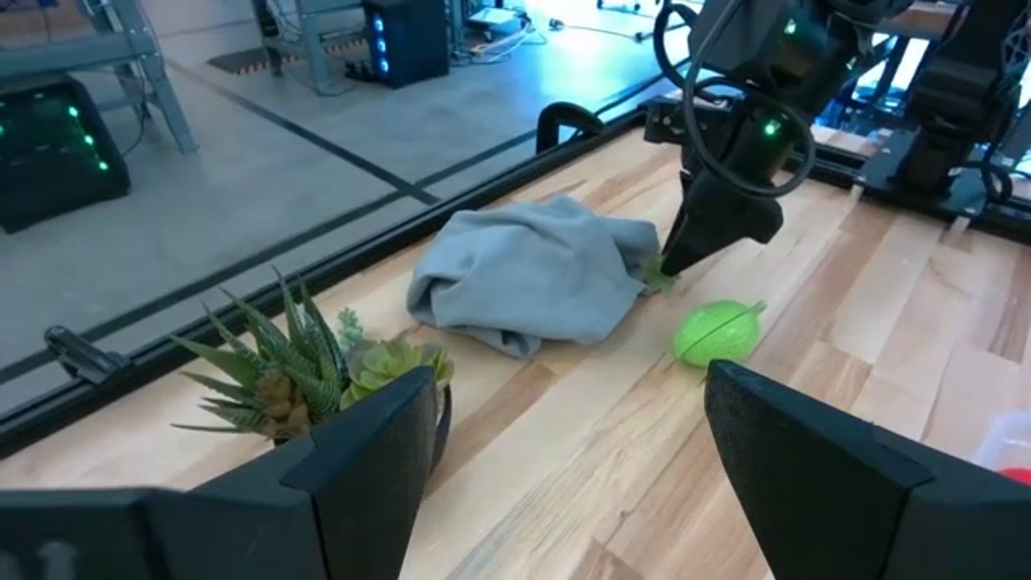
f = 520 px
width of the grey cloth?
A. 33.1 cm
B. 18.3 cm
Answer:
B. 18.3 cm
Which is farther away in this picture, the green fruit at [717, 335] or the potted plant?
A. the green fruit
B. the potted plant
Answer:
A. the green fruit
